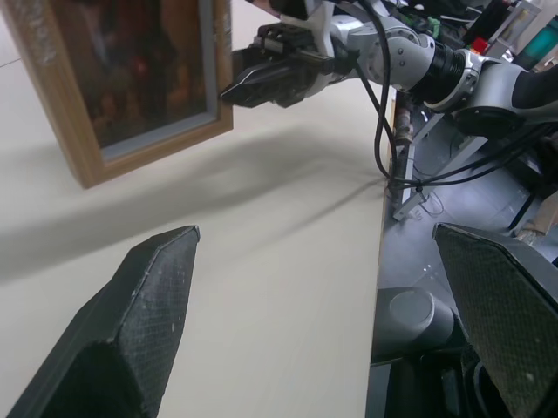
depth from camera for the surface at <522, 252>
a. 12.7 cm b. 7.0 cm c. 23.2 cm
b
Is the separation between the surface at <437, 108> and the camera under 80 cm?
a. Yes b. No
a
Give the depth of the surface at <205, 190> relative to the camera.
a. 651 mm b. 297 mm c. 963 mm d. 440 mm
b
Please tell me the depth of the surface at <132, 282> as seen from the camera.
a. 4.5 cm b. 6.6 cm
b
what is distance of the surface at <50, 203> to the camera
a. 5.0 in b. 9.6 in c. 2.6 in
b
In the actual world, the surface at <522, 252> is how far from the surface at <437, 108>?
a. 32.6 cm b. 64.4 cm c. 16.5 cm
a
